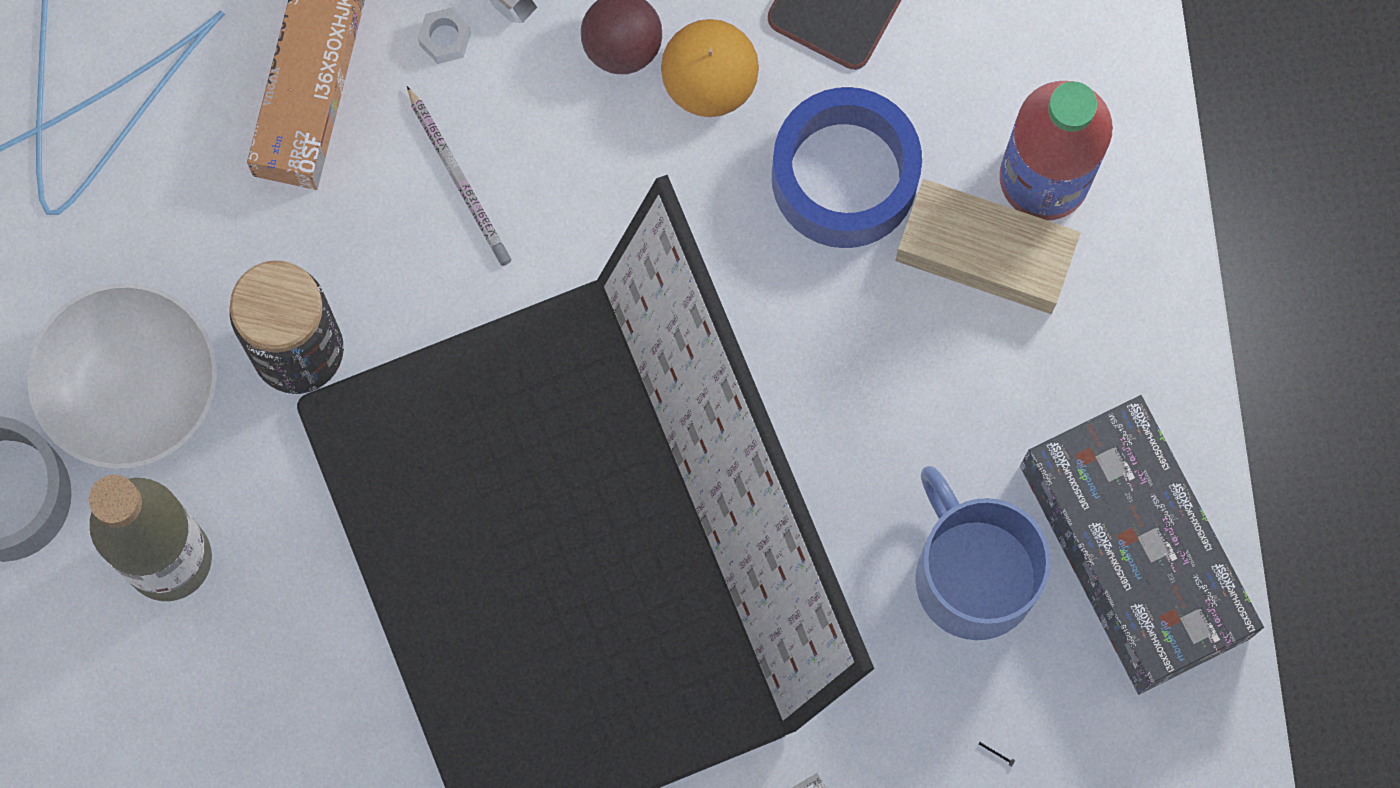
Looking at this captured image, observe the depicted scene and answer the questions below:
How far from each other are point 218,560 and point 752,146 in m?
0.464

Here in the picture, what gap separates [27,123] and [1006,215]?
2.230ft

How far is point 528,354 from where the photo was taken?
236.6 cm

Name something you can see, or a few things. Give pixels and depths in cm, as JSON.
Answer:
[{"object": "bottle", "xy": [148, 537], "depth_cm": 218.0}]

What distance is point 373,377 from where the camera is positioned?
2.362 m

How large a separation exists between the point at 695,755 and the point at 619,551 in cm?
14.6

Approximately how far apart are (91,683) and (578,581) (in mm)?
334

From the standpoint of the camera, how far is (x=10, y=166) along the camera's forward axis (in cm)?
240.3

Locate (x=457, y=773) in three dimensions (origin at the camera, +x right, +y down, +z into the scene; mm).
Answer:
(-161, 252, 2308)

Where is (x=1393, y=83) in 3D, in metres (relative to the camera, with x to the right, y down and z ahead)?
(0.621, -0.278, 3.111)

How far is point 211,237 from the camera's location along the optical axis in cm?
239.3

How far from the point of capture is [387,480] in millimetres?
2348

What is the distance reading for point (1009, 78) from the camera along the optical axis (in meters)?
2.420

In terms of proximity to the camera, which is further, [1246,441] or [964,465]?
[1246,441]

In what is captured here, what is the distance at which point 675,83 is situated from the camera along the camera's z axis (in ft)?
7.767

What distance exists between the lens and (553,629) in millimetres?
2327

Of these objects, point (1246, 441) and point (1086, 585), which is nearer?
point (1086, 585)
